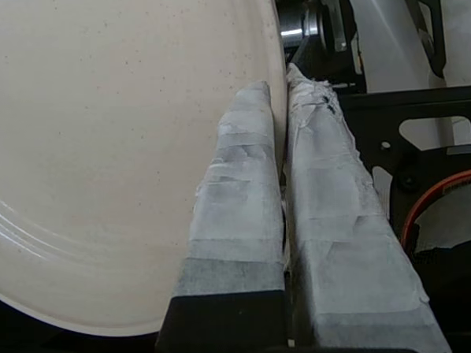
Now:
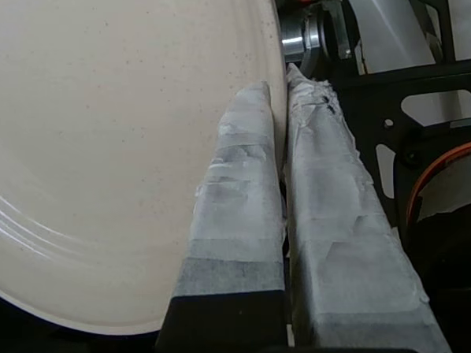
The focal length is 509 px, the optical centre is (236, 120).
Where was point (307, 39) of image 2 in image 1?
[306, 31]
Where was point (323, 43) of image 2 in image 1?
[321, 35]
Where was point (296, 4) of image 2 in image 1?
out of view
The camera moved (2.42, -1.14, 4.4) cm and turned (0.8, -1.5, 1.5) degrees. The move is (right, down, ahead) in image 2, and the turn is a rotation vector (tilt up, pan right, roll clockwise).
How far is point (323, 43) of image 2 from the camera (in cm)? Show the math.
Match in image 1: (321, 35)
Lens distortion: small
Corrected for the turn = (321, 35) rotated by (-0.8, 1.5, -1.5) degrees = (332, 40)
Parallax in x = 332 - 323 = 9 px, too small to triangulate
Depth ≈ 78.7 cm
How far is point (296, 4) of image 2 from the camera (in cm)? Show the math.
Match in image 1: out of view, so can't triangulate
Depth ≈ 79.5 cm
